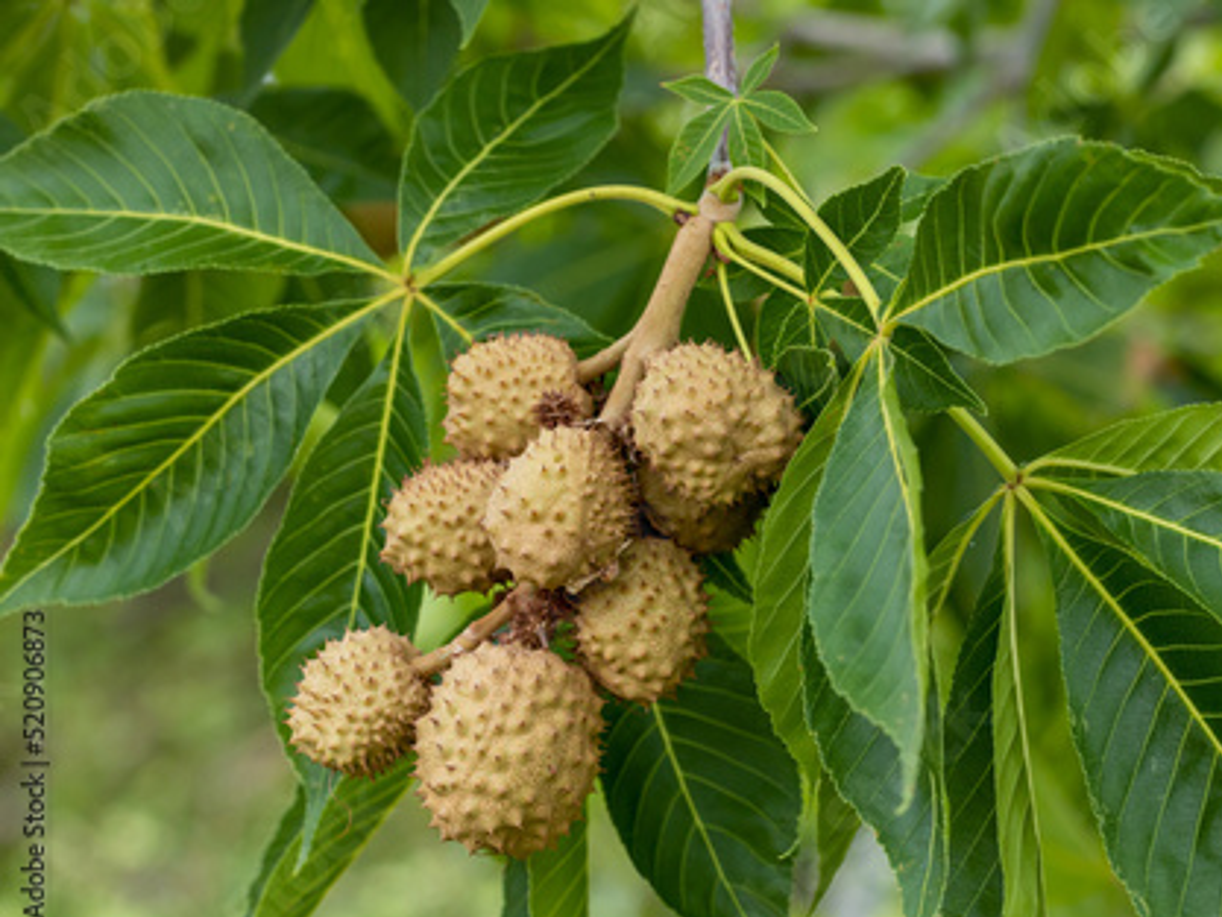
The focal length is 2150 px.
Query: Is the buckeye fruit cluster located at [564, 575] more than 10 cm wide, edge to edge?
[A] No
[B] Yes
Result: [A] No
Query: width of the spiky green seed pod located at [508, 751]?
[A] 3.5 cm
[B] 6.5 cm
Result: [A] 3.5 cm
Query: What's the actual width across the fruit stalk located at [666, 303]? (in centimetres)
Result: 0.7 cm
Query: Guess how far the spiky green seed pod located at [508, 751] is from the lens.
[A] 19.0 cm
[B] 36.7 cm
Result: [B] 36.7 cm
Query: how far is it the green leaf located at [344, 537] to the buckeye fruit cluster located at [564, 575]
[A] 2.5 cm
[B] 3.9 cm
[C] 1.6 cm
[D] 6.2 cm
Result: [D] 6.2 cm
